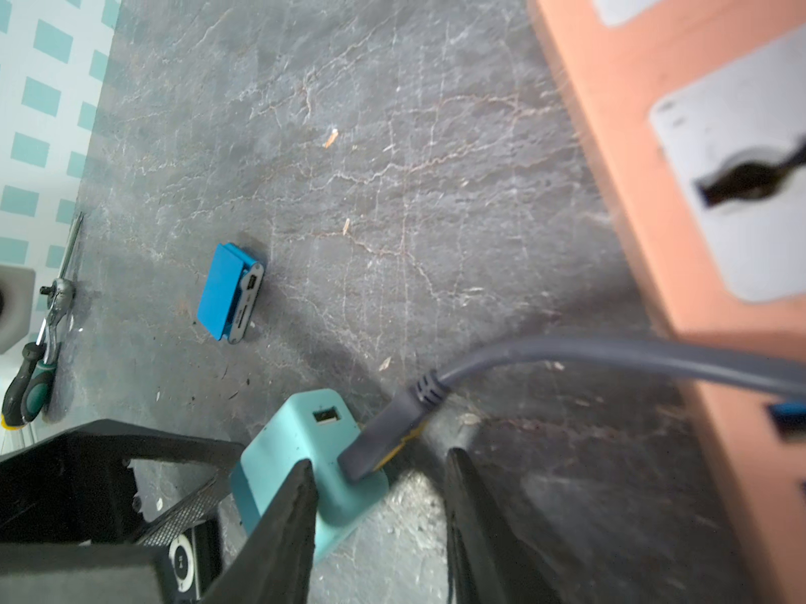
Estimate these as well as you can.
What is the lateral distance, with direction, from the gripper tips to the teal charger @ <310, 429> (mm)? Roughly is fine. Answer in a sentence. I'd say 20 mm left.
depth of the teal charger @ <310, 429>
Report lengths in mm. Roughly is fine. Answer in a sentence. The depth is 103 mm.
